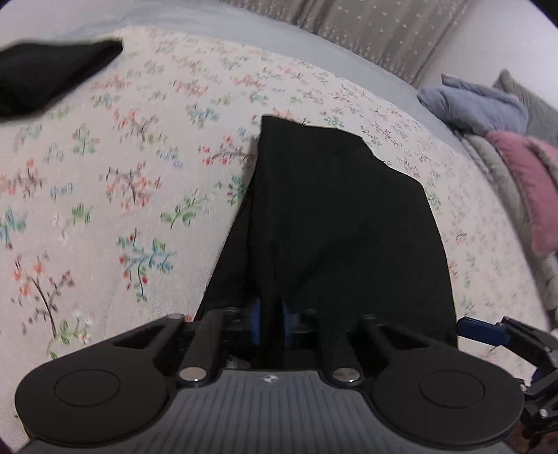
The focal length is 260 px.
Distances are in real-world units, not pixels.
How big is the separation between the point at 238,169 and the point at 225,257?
10.1cm

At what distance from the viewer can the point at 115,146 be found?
20.2cm

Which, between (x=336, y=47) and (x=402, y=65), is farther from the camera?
(x=402, y=65)

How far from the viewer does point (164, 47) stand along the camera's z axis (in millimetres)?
346

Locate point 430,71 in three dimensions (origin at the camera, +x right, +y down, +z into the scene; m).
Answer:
(1.524, -1.605, 1.751)

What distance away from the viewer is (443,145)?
0.631m

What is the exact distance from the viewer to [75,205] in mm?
156

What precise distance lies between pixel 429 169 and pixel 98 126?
0.539 meters

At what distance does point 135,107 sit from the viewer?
23.9 cm

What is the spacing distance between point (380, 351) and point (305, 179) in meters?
0.174

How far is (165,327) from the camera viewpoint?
81 millimetres

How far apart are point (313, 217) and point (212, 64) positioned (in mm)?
342

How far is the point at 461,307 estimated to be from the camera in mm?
251

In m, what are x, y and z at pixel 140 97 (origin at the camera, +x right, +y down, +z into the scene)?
(-0.161, -0.171, 0.252)

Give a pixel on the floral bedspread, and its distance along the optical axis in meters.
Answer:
[146,196], 0.188 meters

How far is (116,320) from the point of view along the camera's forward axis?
0.129 m

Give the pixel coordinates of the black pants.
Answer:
(334, 217)

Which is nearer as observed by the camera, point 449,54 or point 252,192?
point 252,192
